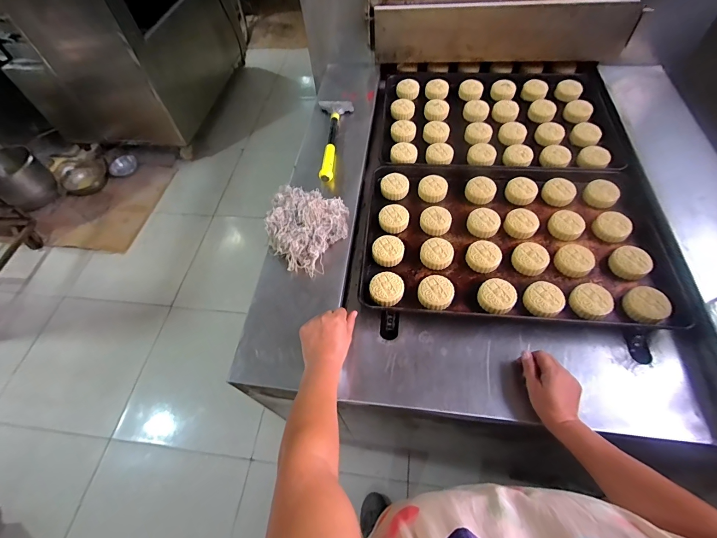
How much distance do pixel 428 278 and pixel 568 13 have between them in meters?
0.820

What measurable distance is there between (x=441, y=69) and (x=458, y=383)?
0.964 metres

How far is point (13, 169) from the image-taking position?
2035 mm

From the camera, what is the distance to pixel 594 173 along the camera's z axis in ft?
2.741

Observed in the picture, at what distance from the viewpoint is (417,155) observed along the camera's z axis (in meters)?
0.886

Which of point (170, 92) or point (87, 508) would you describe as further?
point (170, 92)

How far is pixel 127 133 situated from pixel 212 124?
1.714 ft

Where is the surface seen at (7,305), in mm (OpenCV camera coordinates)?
(-1788, 184, 1735)

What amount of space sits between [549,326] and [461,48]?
0.835 metres

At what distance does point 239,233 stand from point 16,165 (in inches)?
56.37

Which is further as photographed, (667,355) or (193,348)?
(193,348)

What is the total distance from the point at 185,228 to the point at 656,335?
2.076 metres

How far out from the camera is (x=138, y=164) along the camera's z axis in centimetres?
230.8

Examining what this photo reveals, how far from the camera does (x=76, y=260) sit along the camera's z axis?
1870mm

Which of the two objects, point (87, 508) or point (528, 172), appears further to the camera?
point (87, 508)

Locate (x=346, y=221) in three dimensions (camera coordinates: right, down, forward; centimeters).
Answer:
(-2.7, -10.5, 74.9)

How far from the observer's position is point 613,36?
2.976ft

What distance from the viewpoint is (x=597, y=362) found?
0.620 m

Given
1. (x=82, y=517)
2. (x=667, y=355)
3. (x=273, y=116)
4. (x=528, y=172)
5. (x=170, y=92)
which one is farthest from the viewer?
(x=273, y=116)

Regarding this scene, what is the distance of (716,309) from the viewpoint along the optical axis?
0.611 metres

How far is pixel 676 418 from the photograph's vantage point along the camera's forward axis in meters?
0.578

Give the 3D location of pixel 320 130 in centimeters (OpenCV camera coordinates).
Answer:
(-10.6, -38.6, 95.1)

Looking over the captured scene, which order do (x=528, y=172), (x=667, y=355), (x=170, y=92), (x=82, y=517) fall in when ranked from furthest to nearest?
(x=170, y=92) > (x=82, y=517) > (x=528, y=172) > (x=667, y=355)
